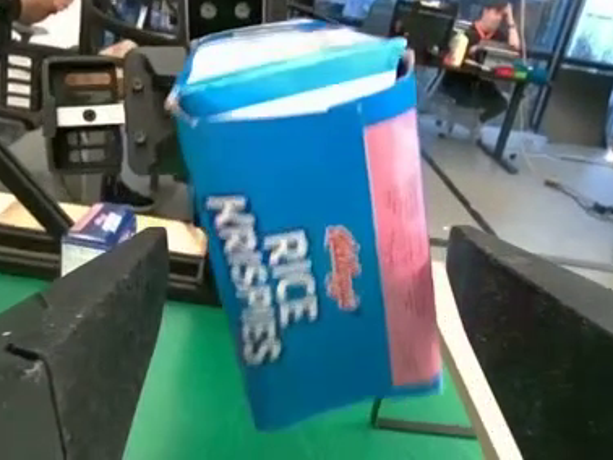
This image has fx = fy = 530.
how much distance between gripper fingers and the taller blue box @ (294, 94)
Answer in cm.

About 4.0 centimetres

